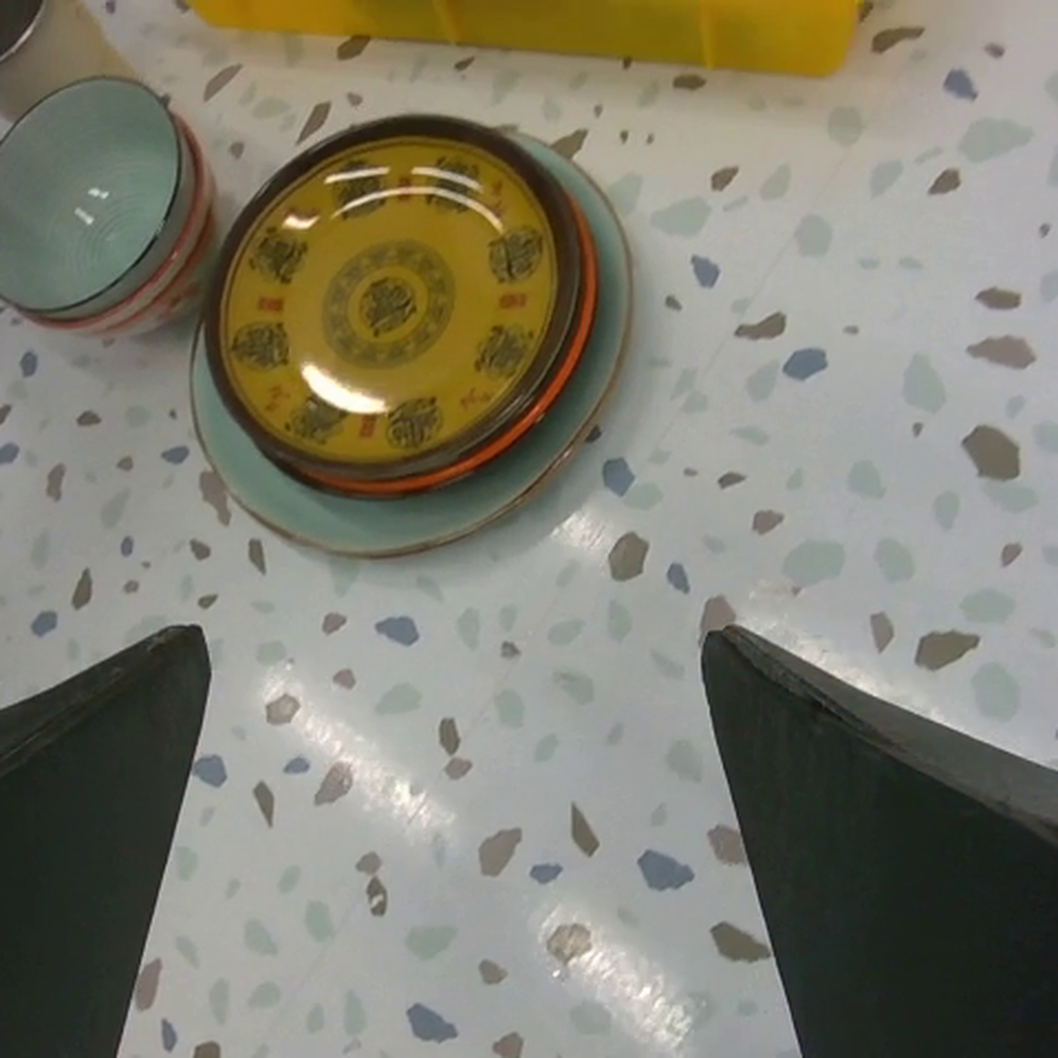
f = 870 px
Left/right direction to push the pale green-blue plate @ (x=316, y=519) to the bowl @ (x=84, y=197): left.
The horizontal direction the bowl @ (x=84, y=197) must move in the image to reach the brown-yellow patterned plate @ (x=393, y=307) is right.
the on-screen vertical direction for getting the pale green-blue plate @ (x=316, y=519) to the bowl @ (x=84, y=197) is up
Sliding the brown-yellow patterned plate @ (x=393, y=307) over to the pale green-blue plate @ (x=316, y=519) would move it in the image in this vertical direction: down.
